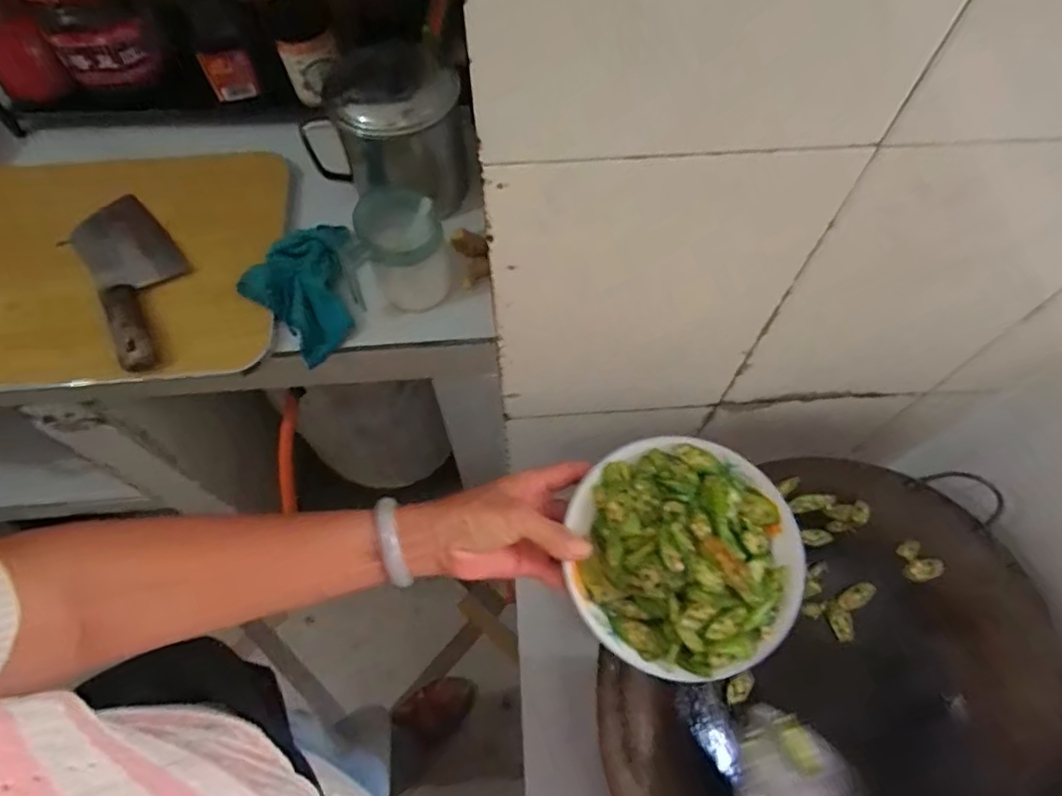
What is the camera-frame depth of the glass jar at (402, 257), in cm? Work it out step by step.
Opposite edges: (380, 188), (432, 308)
True size across the line of sight ≈ 12.9 cm
Size in the image = sqrt((432 - 380)^2 + (308 - 188)^2) = 131 px
Focal length ≈ 620 px
Depth = focal length * true size / size in the image = 620 * 12.9 / 131 = 61.1 cm
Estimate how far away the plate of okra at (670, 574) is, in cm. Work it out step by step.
Opposite edges: (684, 437), (684, 683)
True size across the line of sight ≈ 17.7 cm
Size in the image = 683 - 437 = 246 px
Depth = focal length * true size / size in the image = 620 * 17.7 / 246 = 44.6 cm
